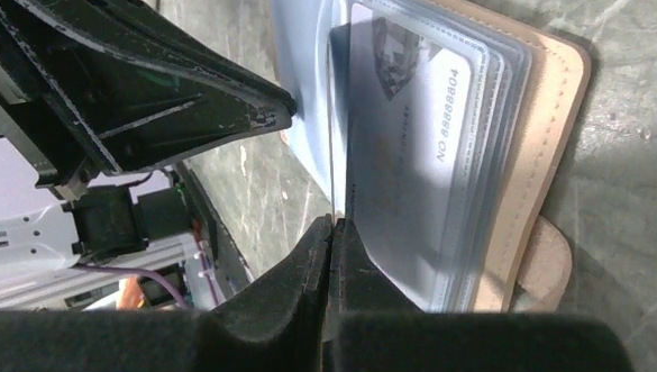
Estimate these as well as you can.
* **further back: the spot at pixel (583, 159) or the spot at pixel (485, 290):** the spot at pixel (485, 290)
* **depth of the spot at pixel (546, 219):** 11.4 cm
* **further back: the spot at pixel (447, 161) or the spot at pixel (192, 139):** the spot at pixel (192, 139)
